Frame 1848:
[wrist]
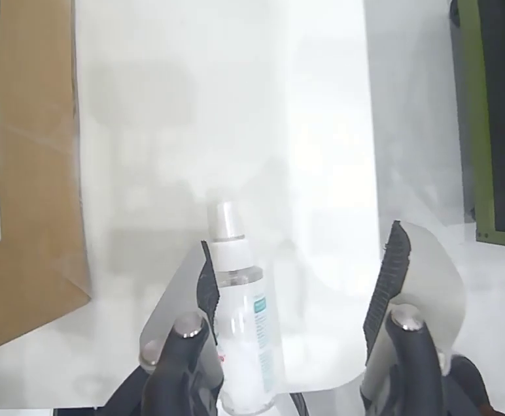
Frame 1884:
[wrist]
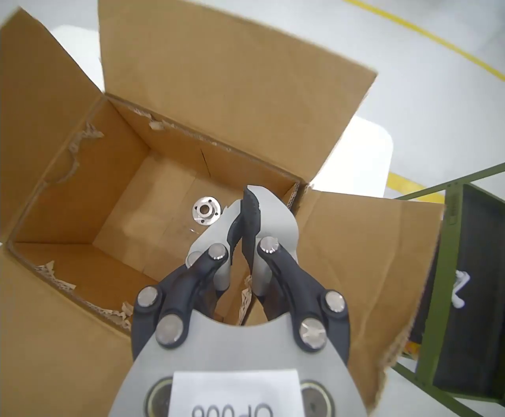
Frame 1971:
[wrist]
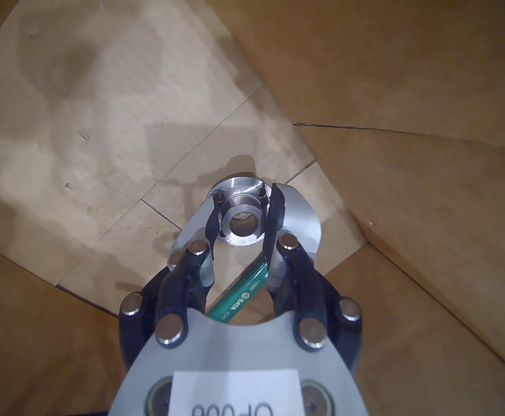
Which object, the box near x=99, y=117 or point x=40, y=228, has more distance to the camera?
Point x=40, y=228.
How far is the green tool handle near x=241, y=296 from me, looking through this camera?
6.7 inches from the camera.
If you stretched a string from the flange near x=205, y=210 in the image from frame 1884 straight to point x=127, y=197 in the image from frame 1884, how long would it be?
They're about 6.2 inches apart.
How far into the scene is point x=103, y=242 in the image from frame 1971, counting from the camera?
5.5 inches from the camera.
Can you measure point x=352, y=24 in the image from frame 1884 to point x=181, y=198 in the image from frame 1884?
About 75.3 inches apart.
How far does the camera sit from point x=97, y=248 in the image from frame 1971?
Roughly 5.5 inches from the viewpoint.
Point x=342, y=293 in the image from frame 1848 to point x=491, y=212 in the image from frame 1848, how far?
~24.4 inches
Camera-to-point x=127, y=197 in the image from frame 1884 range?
Around 14.8 inches.
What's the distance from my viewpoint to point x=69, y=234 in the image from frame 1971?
About 5.2 inches from the camera.
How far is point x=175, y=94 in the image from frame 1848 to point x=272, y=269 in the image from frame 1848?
5.5 inches or so.
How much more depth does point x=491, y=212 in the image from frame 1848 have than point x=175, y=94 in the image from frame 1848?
Close to 15.2 inches.
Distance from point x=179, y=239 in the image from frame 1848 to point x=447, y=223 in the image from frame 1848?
Around 31.0 inches.
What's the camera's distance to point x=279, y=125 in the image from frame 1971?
Maybe 4.9 inches.
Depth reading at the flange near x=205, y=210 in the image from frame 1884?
The camera is 14.8 inches from the flange near x=205, y=210 in the image from frame 1884.
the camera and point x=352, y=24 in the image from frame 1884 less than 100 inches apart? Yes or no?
Yes
